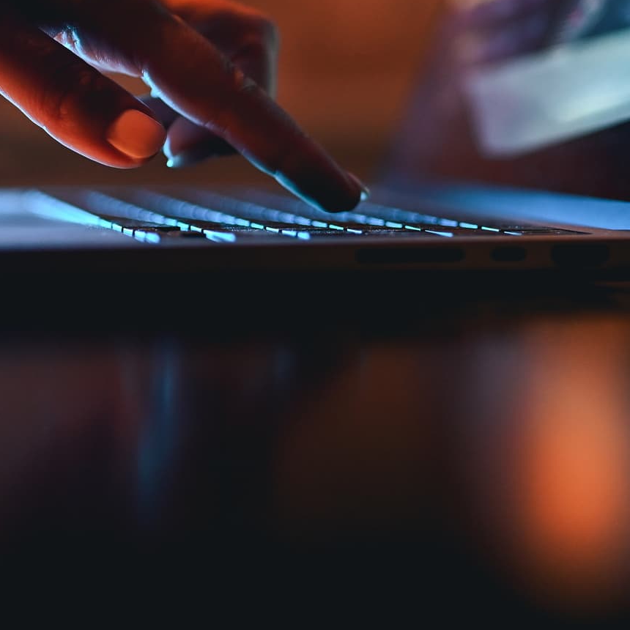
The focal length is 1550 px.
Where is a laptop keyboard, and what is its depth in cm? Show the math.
Pixel: (248, 217)
Opposite edges: (39, 203), (571, 231)
Size in pixels = sqrt((571 - 39)**2 + (231 - 203)**2) = 533 px
Actual size ~ 12.5 cm
Depth = focal length * actual size / size in pixels = 1550 * 12.5 / 533 = 36.4 cm
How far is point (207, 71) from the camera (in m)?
0.316
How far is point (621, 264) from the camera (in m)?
0.314
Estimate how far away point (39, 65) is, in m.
0.311
